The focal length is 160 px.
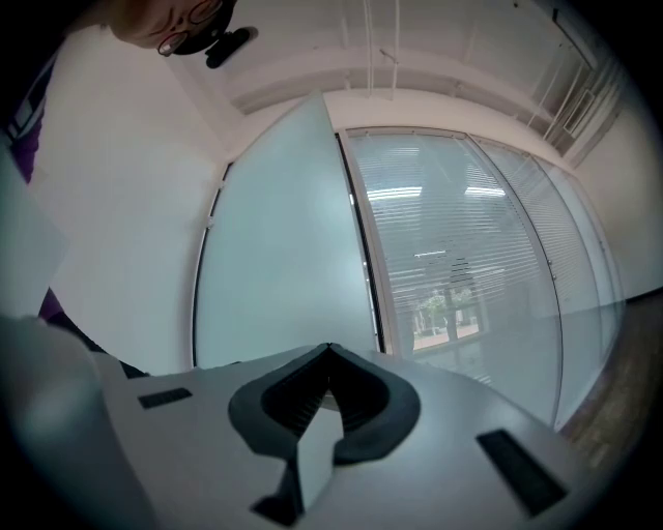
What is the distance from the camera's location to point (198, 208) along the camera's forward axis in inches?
30.61

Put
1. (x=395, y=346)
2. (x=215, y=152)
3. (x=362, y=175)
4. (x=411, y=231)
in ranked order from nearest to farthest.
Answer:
(x=395, y=346), (x=411, y=231), (x=362, y=175), (x=215, y=152)

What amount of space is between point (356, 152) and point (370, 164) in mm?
141

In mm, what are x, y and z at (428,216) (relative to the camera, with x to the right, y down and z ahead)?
(443, -219, 635)

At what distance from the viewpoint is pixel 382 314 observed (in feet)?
1.723

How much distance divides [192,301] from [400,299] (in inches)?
38.94

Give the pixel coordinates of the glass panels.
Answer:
(466, 258)

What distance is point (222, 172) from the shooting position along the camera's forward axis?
94.4 cm

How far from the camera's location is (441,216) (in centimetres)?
62.7

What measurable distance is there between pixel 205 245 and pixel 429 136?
5.448 feet

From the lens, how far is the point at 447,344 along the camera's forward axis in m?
0.465

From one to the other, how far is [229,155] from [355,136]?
102.0cm

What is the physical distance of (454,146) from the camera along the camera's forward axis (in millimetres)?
783

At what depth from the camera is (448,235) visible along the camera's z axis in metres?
0.595

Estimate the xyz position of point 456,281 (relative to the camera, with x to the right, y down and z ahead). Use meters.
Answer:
(0.502, 0.067, 0.532)

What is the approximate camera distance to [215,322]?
0.590 m

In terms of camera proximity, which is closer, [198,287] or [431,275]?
[431,275]

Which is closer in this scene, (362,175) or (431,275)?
(431,275)
